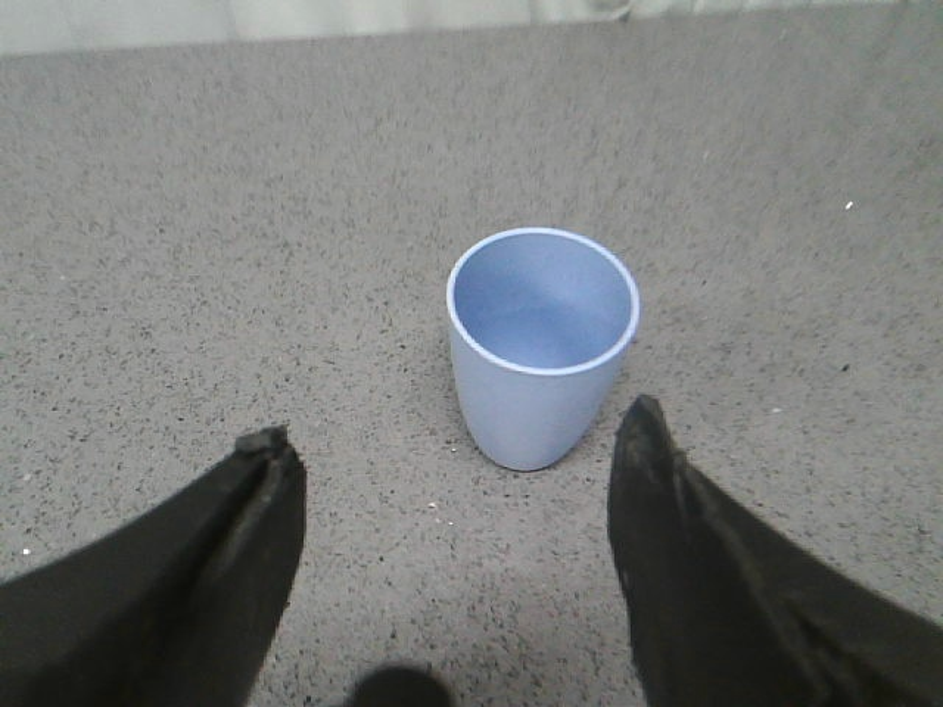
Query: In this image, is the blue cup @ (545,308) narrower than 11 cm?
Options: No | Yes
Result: Yes
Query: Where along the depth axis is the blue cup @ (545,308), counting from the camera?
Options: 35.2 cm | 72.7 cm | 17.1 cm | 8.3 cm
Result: 35.2 cm
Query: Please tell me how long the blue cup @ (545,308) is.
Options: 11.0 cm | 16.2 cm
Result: 11.0 cm
